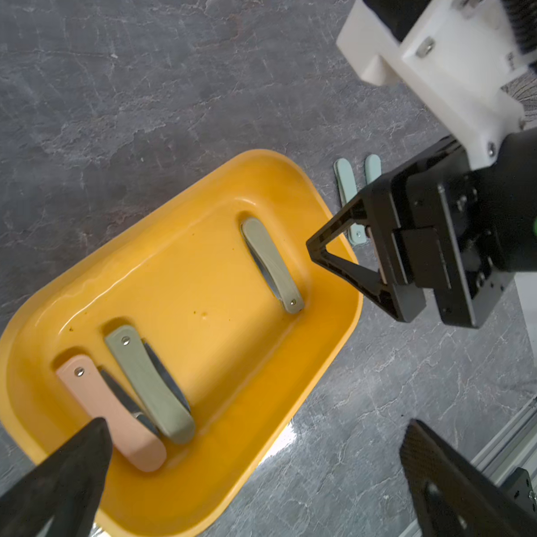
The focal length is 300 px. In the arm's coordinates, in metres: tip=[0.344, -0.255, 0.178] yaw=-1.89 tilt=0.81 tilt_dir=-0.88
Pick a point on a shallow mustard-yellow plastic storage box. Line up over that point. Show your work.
Shallow mustard-yellow plastic storage box: at (175, 278)
Where the gripper would land: (152, 372)
Gap right in the image: about 0.016 m
Gap up in the image: about 0.070 m
Image right, in the arm's axes = (cos(yaw), sin(yaw)) = (cos(-1.89), sin(-1.89)) = (-0.314, -0.949)
Image up, in the arm's axes = (-sin(yaw), cos(yaw)) = (0.949, -0.314)
Move = gap right * image right + gap up * image up = 0.016 * (-0.314, -0.949) + 0.070 * (0.949, -0.314) = (0.061, -0.037) m
Target = tip + move = (0.344, -0.255) + (0.061, -0.037) = (0.405, -0.292) m
Distance to move = sqrt(0.061^2 + (-0.037)^2) = 0.071 m
Lined up to begin with (within 0.02 m)? 0.071 >= 0.02, so no
